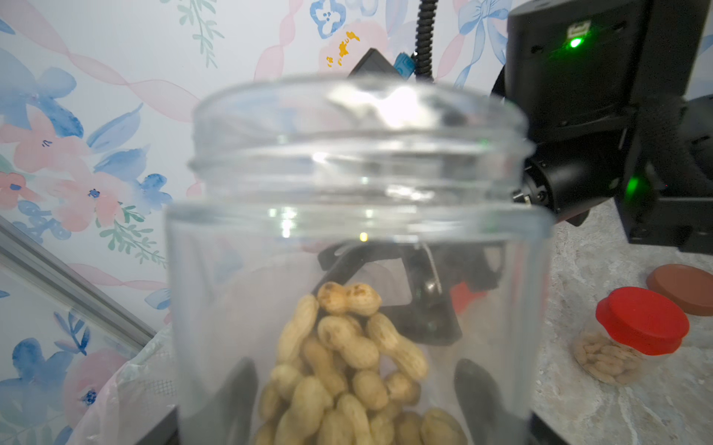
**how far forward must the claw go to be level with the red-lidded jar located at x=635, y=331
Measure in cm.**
13.8 centimeters.

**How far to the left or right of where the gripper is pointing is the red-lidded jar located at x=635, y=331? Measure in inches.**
Around 12.6 inches right.

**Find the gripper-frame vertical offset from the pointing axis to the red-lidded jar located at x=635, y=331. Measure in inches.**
Move the gripper 5.4 inches down.

